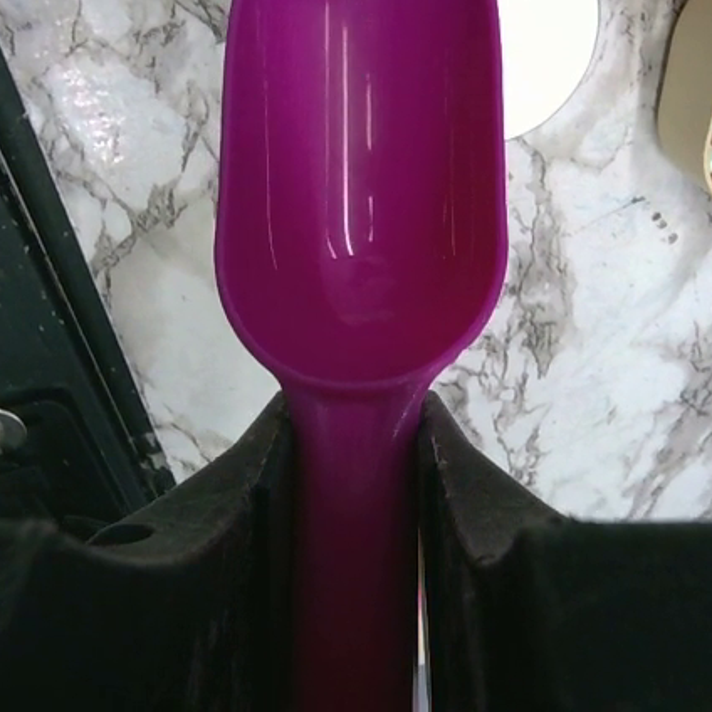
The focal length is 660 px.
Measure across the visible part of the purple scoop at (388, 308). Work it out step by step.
Real size ≈ 5.1 cm
Opposite edges: (224, 308), (492, 308)
Size in the image = 492 − 224 = 268 px
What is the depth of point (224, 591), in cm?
6.5
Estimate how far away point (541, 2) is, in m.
0.240
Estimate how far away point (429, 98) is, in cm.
14.8
